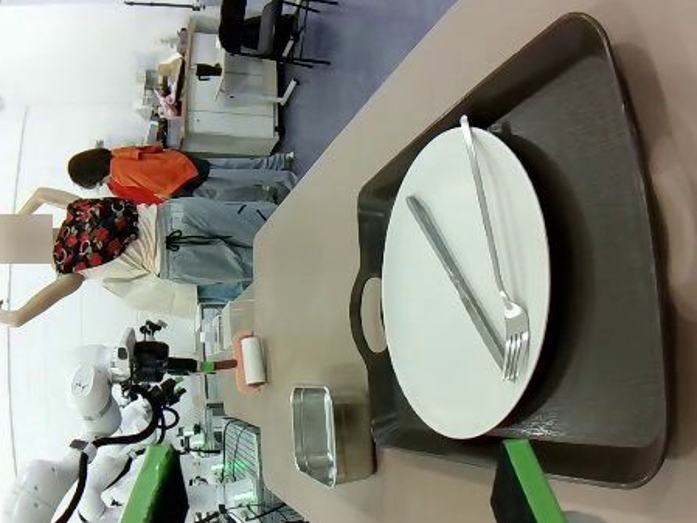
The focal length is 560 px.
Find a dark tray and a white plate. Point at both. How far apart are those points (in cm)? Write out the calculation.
Dark tray: at (592, 410), depth ≈ 34.0 cm
White plate: at (447, 374), depth ≈ 48.3 cm
Gap across the image ≈ 7.3 cm
Depth gap = 48.3 − 34.0 = 14.3 cm
Distance = √(gap across the image² + depth gap²) = √(7.3² + 14.3²) = 16.1 cm
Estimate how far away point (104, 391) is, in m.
1.117
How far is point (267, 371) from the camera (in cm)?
119.9
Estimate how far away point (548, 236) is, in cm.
37.9
